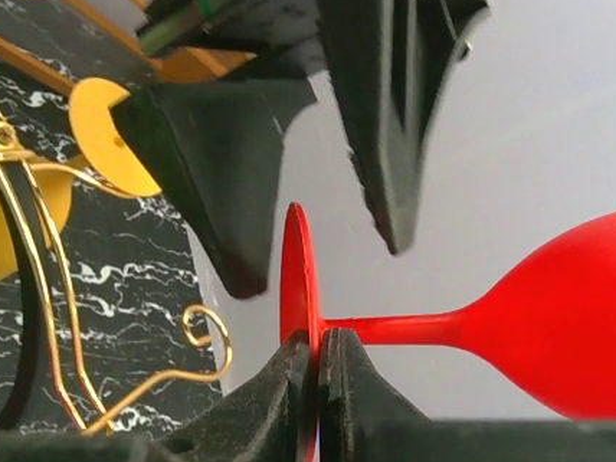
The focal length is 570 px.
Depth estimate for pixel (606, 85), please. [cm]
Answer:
65.8 cm.
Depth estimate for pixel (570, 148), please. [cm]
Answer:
66.1 cm.
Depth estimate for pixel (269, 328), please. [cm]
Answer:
78.9 cm.
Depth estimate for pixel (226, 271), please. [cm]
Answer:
18.7 cm.
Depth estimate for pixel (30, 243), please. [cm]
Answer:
24.9 cm.
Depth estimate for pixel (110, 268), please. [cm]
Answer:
68.7 cm.
